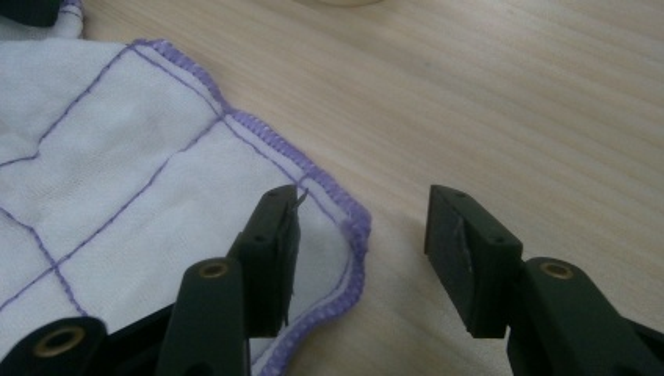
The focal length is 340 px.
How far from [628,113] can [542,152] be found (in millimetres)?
38

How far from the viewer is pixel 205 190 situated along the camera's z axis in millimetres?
115

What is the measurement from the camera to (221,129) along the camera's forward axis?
137mm

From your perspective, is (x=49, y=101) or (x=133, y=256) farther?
(x=49, y=101)

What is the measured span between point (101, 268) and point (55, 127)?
6.5cm

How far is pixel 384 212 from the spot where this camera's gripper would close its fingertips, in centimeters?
1.7

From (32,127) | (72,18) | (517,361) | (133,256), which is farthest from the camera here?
(72,18)

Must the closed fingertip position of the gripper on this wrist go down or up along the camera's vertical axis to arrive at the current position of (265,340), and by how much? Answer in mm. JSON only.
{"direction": "down", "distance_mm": 35}

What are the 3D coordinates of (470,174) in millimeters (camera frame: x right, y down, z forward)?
(52, -5, 127)

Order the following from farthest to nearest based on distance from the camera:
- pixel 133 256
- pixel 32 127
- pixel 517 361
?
1. pixel 32 127
2. pixel 133 256
3. pixel 517 361

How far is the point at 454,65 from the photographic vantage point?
145 millimetres

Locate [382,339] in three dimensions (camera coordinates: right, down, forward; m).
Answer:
(0.017, 0.049, 0.110)

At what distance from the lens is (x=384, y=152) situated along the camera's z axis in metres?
0.13

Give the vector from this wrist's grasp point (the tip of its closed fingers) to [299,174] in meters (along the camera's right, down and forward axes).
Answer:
(-0.021, -0.012, 0.019)

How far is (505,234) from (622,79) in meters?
0.12

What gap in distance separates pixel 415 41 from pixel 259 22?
0.244 feet

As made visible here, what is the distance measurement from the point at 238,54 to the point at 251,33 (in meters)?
0.01

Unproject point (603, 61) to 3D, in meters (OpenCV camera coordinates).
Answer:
(0.112, -0.052, 0.140)

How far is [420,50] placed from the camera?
149 mm

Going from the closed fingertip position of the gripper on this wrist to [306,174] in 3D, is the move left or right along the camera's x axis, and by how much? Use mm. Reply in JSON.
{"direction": "left", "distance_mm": 18}

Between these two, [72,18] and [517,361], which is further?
[72,18]

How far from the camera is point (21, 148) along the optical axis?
0.13 meters

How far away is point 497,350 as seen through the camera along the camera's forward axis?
0.11 metres

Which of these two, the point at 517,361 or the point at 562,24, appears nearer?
the point at 517,361

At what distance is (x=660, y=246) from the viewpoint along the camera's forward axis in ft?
0.37

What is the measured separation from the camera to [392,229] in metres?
0.12
